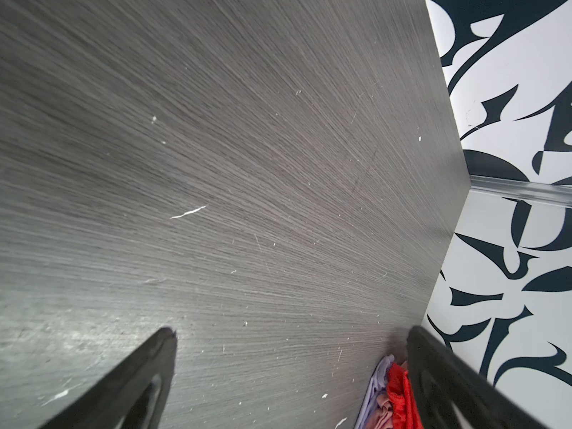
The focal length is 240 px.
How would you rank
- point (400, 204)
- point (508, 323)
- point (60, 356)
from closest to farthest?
point (60, 356) → point (400, 204) → point (508, 323)

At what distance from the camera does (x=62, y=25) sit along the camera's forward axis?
4.08 inches

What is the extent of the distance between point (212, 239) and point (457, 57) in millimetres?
471

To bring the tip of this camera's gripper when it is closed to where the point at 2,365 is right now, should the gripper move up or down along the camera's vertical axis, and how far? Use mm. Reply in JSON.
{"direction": "down", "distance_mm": 20}

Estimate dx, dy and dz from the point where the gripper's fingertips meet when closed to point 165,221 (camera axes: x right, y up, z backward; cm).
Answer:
(-7.6, 4.4, -5.7)

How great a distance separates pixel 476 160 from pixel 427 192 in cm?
29.4

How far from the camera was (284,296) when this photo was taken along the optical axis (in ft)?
0.807

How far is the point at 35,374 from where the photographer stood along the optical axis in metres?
0.129

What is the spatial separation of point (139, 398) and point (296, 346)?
0.226 meters

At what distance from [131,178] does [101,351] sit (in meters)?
0.099

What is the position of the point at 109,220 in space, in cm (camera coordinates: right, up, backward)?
(-9.7, -0.3, -13.3)

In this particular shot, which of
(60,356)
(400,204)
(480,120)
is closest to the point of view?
(60,356)

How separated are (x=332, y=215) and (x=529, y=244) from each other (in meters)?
0.631

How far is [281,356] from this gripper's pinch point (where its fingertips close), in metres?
0.196

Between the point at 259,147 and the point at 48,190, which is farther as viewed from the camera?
the point at 259,147

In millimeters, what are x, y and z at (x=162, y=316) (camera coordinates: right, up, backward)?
(-84, -65, -166)

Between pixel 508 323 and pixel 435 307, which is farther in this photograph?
pixel 435 307

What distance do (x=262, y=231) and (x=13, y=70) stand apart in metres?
0.159

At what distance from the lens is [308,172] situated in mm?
228

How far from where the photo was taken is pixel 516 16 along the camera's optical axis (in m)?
0.302

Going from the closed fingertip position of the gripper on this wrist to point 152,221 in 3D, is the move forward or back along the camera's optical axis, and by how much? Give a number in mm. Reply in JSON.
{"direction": "forward", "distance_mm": 51}

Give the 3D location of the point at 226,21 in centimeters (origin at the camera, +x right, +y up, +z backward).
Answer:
(-3.7, 11.3, -14.7)

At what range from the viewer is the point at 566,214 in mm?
560

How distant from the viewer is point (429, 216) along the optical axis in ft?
1.595

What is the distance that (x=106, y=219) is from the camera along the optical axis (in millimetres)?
132

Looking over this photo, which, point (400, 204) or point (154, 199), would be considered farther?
point (400, 204)

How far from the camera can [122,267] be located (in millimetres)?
143
